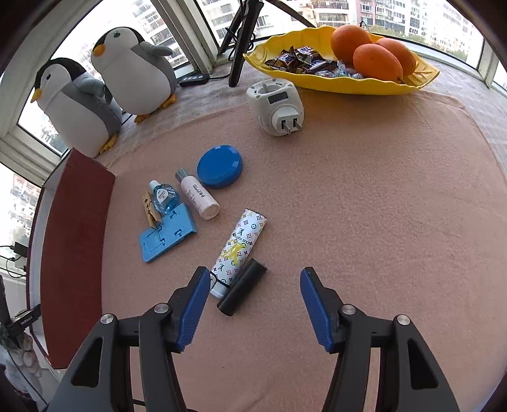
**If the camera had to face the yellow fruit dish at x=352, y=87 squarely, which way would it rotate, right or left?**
right

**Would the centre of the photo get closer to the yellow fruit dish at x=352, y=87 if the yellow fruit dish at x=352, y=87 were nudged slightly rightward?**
no

